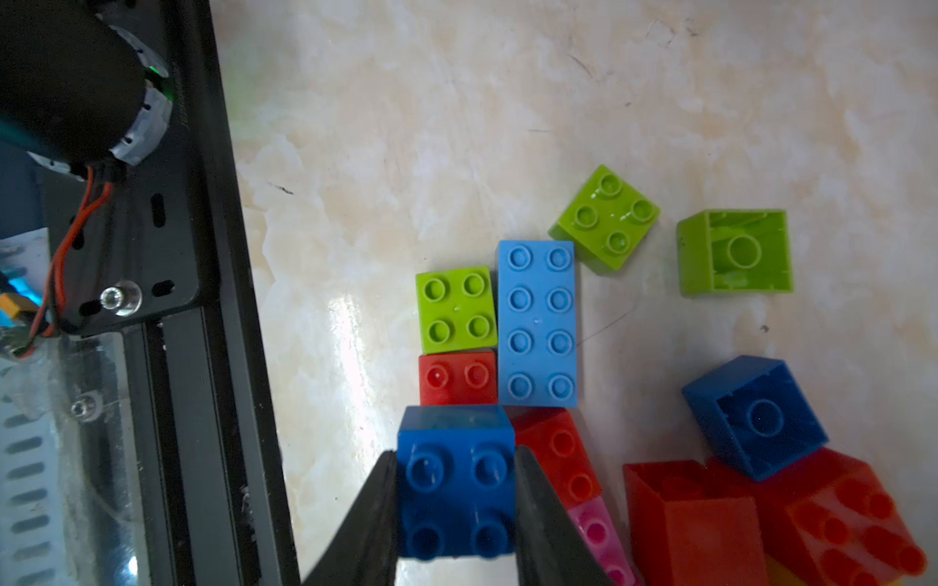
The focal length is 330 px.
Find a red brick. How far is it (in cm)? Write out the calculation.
Position in the image: (456, 377)
Edges: (419, 379), (496, 377)
Span in the image = sqrt((496 - 419)^2 + (379 - 377)^2) = 77 px
Physical span ≈ 3.1 cm
Distance from the camera = focal length * physical span / span in the image = 330 * 3.1 / 77 = 13.3 cm
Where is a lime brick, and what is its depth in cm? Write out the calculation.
Position in the image: (456, 309)
Edges: (419, 314), (494, 306)
Span in the image = sqrt((494 - 419)^2 + (314 - 306)^2) = 75 px
Physical span ≈ 3.1 cm
Distance from the camera = focal length * physical span / span in the image = 330 * 3.1 / 75 = 13.6 cm
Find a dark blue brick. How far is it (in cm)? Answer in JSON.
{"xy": [456, 488], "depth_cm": 8.4}
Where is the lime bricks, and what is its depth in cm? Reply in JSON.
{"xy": [603, 218], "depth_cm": 13.9}
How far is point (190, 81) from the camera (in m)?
0.173
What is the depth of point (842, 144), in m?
0.157
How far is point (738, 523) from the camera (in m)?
0.113
